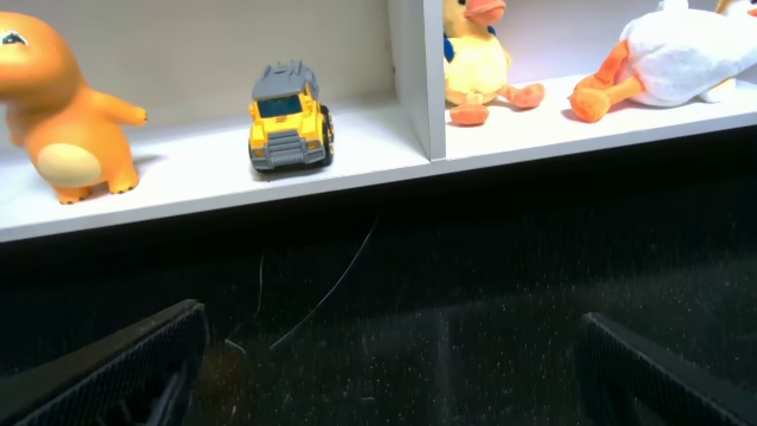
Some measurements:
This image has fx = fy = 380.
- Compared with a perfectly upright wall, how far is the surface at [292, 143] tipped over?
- 18°
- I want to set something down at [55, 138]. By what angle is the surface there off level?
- 73°
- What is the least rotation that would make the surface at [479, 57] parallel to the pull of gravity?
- 26°
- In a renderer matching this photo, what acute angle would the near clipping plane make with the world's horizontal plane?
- 54°
